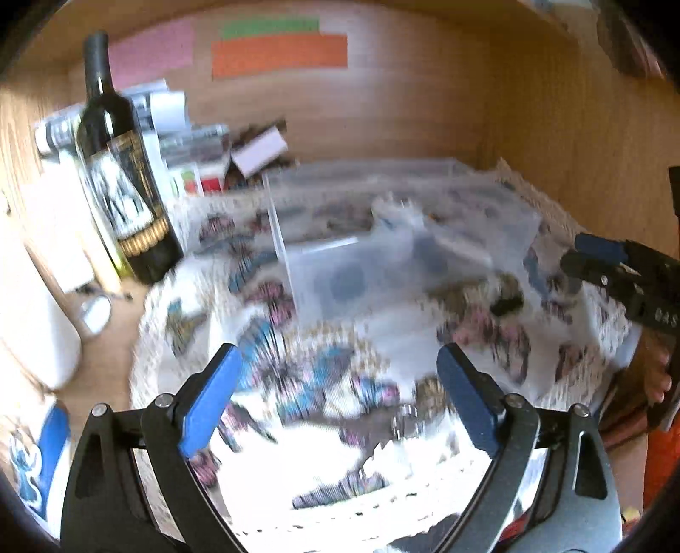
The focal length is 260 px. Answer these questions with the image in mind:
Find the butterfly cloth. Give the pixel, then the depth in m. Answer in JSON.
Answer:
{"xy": [306, 370], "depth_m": 0.169}

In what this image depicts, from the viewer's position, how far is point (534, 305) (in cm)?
21.0

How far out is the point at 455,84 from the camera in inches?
14.34

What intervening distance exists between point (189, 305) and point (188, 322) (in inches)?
0.82

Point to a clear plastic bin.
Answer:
(408, 255)

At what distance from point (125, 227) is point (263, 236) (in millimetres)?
157

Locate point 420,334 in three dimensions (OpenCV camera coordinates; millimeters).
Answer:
(61, 46, 192)

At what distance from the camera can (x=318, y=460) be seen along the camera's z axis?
0.402ft

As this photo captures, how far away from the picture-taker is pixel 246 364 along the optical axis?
0.555 feet

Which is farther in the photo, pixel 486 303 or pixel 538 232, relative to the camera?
pixel 538 232

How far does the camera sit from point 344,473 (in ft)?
0.382

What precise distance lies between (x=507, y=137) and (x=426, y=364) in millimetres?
477

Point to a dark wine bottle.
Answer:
(123, 179)

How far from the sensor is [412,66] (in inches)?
13.04

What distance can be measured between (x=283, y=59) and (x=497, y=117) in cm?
41.5

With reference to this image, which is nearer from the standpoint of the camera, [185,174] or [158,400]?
[158,400]

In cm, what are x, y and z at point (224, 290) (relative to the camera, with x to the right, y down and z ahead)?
(-10.7, 1.4, 22.4)

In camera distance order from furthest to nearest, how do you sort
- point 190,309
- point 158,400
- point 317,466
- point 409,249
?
point 409,249, point 190,309, point 317,466, point 158,400

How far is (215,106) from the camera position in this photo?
0.958ft

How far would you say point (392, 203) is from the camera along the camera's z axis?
0.273 metres
